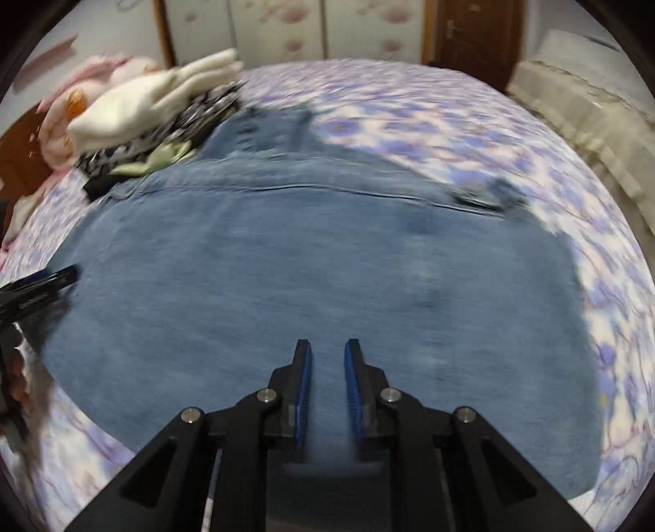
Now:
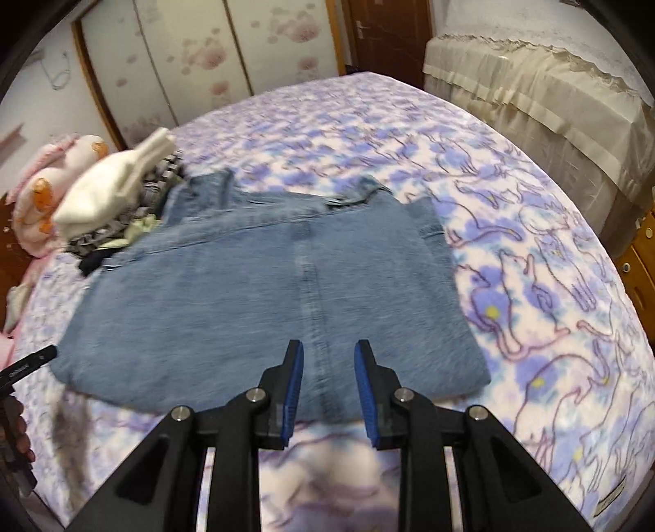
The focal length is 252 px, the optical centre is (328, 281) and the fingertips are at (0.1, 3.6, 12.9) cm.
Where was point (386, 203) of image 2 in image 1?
[529, 223]
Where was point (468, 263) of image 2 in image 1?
[593, 334]
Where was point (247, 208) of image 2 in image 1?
[334, 162]
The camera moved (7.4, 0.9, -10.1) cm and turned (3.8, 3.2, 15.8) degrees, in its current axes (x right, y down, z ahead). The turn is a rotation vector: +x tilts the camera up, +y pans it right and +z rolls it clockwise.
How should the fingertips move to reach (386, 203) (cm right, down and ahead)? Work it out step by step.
Match in image 1: (529, 223)
Lens distortion: too large to triangulate
Depth by eye ~ 27.6 cm
Right of the camera ~ 6.7 cm
Down from the camera ~ -9.1 cm
From the fingertips = (right, down, depth) - fingertips = (6.7, -9.1, 27.6) - (0.1, 3.6, 12.9) = (6.6, -12.7, 14.7) cm
Between the fingers? no
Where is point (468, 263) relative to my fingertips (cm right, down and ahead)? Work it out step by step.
Match in image 1: (593, 334)
Lens distortion: too large to triangulate
Depth by eye ~ 22.2 cm
Right of the camera ~ 14.0 cm
Down from the camera ~ -1.9 cm
From the fingertips = (right, down, depth) - fingertips = (14.0, -1.9, 22.2) - (0.1, 3.6, 12.9) = (13.9, -5.5, 9.3) cm
Between the fingers? no
